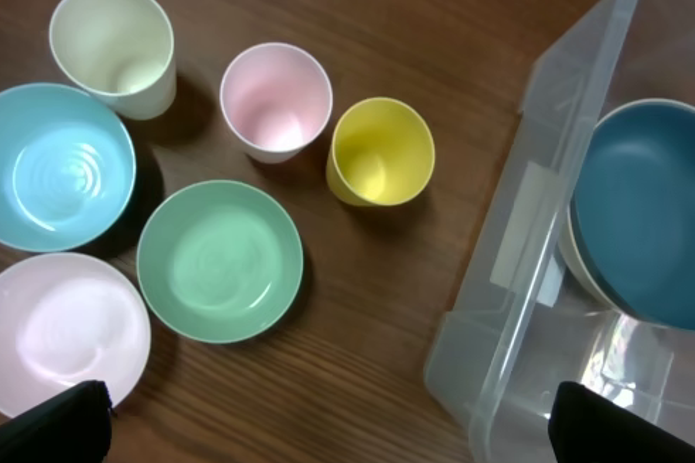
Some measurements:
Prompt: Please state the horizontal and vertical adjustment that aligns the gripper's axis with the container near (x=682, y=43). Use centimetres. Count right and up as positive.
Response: [29, 5]

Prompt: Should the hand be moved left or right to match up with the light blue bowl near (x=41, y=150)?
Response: left

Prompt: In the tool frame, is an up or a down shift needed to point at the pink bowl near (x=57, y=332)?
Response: down

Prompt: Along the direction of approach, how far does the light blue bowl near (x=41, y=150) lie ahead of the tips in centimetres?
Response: 28

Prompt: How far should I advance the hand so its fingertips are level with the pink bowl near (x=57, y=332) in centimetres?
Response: 21

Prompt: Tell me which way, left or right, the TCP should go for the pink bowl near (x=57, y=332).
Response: left

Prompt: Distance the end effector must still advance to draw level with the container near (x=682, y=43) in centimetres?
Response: 34

